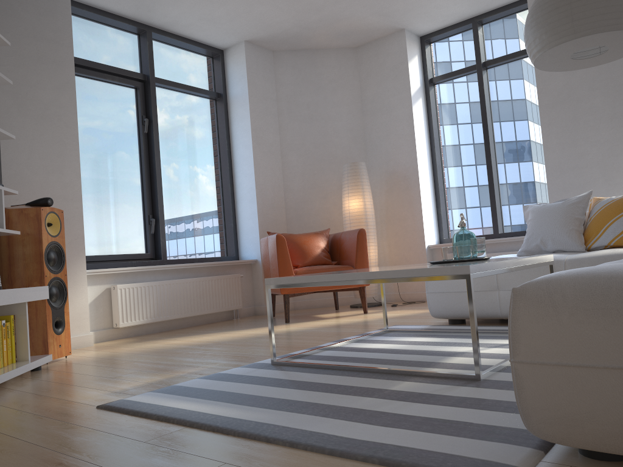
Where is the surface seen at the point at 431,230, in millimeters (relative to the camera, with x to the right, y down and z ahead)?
(1326, -37, 5952)

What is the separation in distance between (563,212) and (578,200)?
5.6 inches

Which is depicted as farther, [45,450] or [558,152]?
[558,152]

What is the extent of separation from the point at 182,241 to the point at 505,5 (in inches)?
163

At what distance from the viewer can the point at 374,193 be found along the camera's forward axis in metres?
6.21

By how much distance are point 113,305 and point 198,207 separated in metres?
1.60

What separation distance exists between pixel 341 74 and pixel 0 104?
3666mm

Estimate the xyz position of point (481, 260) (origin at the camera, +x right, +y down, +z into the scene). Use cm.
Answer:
(87, 14, 276)

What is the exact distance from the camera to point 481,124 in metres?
5.88

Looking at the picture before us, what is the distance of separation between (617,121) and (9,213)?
4.79 meters

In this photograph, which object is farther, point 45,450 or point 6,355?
point 6,355

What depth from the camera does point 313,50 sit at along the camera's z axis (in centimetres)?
630

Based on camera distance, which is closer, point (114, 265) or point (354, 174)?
point (114, 265)

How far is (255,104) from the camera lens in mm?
5950

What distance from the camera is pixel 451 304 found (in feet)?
12.0

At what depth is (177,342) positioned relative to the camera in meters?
4.05

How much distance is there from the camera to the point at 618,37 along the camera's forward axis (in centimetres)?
259

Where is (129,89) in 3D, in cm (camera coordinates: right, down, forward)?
(-178, -141, 527)

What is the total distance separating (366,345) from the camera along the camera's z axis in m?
3.08

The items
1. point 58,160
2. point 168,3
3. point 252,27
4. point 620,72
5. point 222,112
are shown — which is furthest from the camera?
point 222,112

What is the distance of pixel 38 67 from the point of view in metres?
4.14

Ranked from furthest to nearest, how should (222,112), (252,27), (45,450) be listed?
(222,112) > (252,27) > (45,450)

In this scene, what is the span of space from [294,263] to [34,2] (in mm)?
3005
